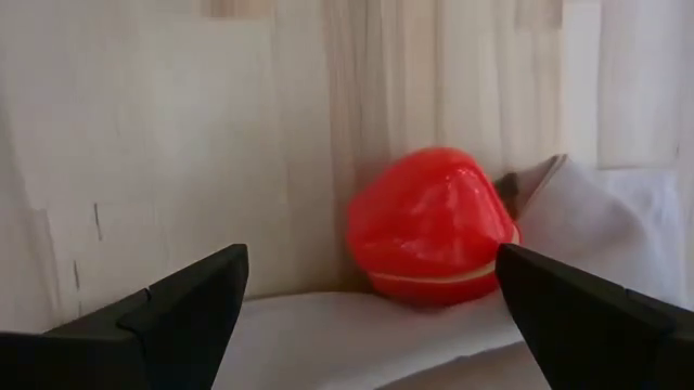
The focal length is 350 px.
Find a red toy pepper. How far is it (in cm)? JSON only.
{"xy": [429, 226], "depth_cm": 12.2}
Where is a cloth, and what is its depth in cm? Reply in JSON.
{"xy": [587, 204], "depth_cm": 17.1}
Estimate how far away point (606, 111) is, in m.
0.181
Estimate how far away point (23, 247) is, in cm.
12.7
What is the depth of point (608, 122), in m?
0.183
